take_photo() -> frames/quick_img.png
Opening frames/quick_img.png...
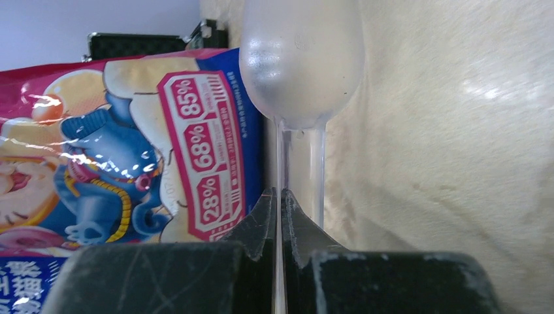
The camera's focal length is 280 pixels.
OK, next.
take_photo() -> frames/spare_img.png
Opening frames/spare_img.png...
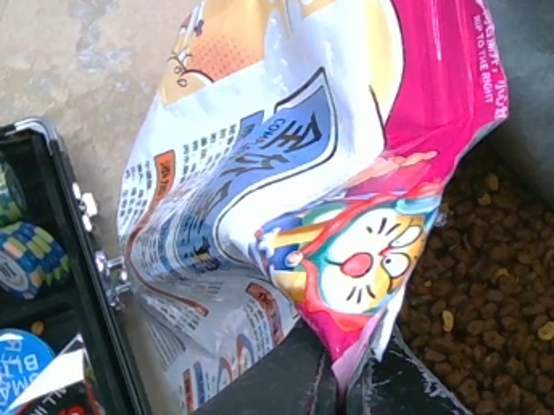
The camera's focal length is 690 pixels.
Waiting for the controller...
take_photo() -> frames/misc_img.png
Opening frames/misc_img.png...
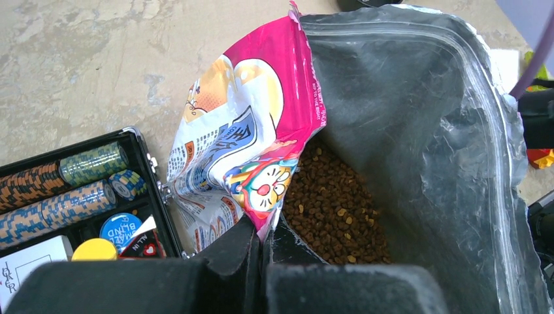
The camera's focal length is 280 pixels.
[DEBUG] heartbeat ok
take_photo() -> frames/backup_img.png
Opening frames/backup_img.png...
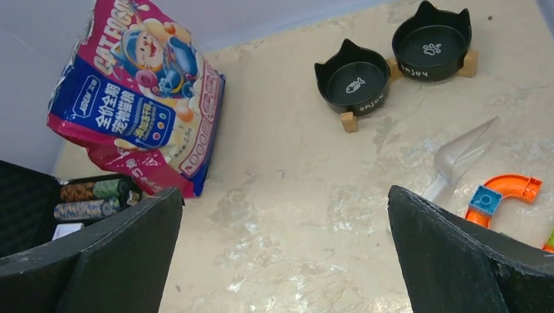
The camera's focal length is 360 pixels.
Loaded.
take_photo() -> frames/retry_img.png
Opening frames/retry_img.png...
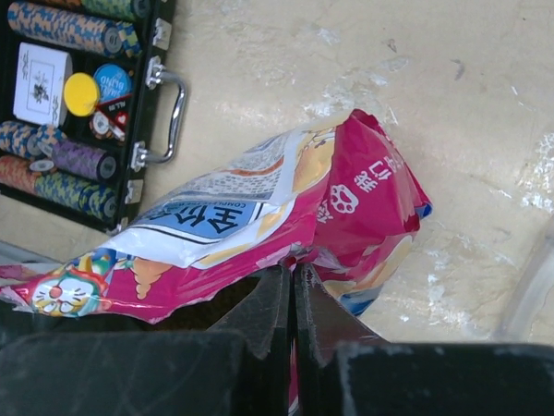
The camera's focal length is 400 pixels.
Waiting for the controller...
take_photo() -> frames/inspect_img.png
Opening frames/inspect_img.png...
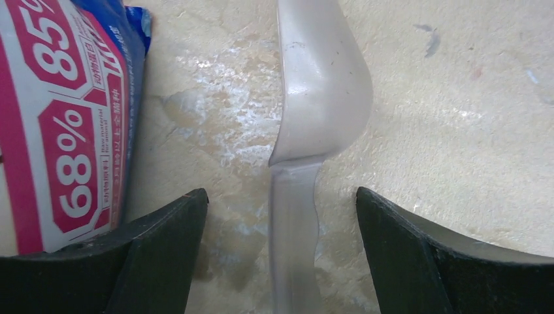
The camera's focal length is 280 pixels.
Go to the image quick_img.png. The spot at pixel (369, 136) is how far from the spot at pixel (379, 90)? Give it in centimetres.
2.4cm

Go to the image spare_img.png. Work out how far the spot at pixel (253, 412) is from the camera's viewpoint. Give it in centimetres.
8.5cm

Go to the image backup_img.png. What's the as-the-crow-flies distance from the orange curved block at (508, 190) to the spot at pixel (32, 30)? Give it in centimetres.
110.1cm

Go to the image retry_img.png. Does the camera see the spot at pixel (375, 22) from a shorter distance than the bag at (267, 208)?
no

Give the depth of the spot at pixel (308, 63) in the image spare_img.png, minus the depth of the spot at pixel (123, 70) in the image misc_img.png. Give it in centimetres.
-27.4cm

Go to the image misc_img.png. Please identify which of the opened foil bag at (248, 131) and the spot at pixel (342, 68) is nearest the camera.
the opened foil bag at (248, 131)

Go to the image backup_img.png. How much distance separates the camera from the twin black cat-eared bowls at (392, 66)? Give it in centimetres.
63.6cm

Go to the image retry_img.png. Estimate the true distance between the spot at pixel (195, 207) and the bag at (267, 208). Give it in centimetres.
4.3cm

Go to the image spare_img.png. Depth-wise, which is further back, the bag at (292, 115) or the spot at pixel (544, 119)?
the spot at pixel (544, 119)

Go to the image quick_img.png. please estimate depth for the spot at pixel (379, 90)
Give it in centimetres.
13.8cm

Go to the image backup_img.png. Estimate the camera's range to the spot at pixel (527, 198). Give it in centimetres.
47.0cm

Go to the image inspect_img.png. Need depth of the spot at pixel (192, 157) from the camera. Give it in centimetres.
16.4cm

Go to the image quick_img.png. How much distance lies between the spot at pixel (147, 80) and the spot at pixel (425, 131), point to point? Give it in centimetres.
21.6cm

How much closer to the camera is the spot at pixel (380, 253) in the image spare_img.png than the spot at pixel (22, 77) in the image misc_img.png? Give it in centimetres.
29.6cm

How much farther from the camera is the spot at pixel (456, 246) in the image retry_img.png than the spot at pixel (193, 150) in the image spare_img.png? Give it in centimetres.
20.5cm

